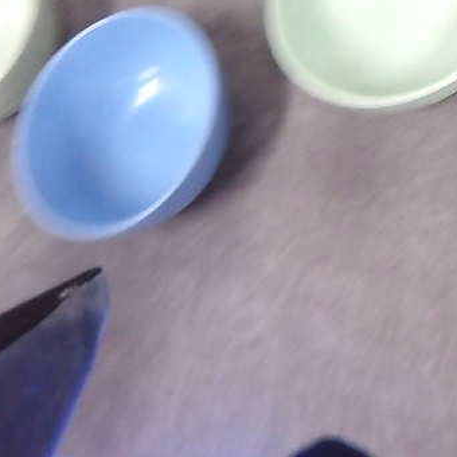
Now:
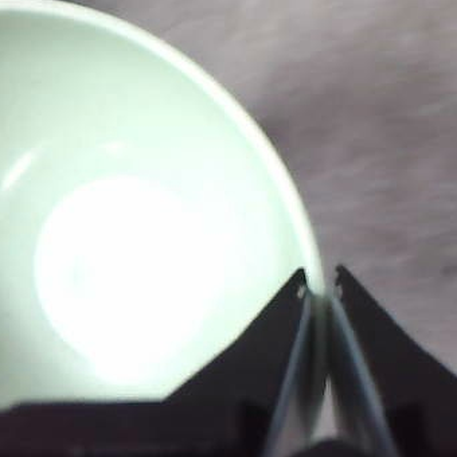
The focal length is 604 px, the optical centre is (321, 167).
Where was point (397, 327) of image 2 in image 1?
on the gripper
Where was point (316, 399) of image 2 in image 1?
on the gripper
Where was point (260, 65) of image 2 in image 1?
out of view
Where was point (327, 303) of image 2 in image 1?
on the gripper
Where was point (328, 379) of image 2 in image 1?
on the gripper
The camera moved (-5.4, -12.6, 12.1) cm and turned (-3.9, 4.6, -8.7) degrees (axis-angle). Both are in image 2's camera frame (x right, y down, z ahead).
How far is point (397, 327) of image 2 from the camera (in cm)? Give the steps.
In image 1: it moves with the camera, so can't triangulate
Depth ≈ 10.2 cm
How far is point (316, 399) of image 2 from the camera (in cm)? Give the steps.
In image 1: it moves with the camera, so can't triangulate
Depth ≈ 11.7 cm
